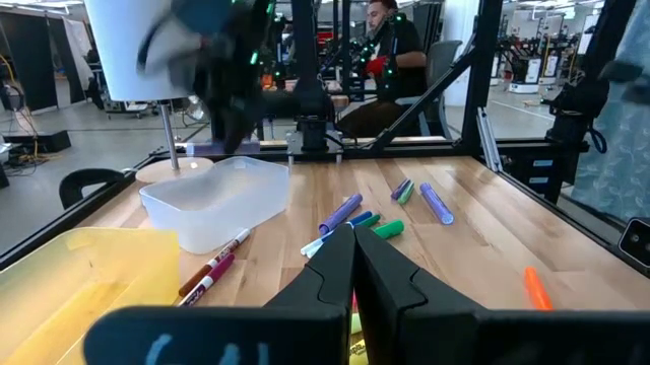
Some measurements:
what's the in-plane offset to the red marker located at (215, 274) from the tool tip's line
Roughly is fine. Reply in plain English.
Before approaching the red marker located at (215, 274), the arm must first move 14cm left and 16cm down.
how much further forward from fingertips to the red marker located at (215, 274)
Roughly is fine. Reply in plain English.
Only counting the approach direction, the red marker located at (215, 274) is forward of the fingertip plane by 21cm.
